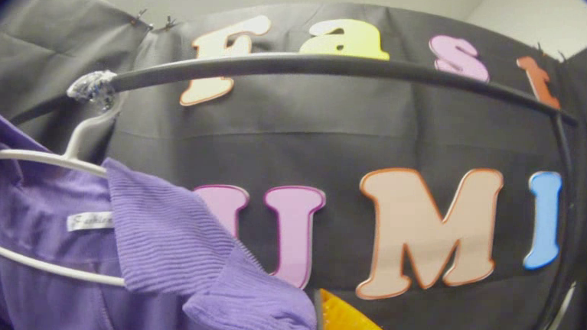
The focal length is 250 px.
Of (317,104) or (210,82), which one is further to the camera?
(210,82)

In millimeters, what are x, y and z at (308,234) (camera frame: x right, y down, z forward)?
(29, 153, 457)

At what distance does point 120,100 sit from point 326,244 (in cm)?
42.9

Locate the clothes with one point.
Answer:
(174, 245)

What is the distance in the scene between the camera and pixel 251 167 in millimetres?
521

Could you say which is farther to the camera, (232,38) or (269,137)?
(232,38)

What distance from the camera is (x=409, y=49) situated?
591 mm

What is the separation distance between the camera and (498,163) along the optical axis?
0.437 metres

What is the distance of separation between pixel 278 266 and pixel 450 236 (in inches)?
14.36

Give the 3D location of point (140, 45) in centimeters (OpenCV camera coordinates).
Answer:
(-57.8, -53.3, 68.0)

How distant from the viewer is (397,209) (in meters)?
0.425

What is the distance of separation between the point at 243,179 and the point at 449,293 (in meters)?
0.538

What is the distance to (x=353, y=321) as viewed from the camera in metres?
0.090

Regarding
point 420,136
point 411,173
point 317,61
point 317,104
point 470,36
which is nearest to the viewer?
point 317,61

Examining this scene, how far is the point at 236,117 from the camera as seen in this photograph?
1.846 feet

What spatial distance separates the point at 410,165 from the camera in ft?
1.511

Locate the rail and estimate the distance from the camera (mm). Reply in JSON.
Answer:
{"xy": [304, 66], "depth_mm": 160}

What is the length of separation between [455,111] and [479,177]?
194 mm

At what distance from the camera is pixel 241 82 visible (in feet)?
1.943
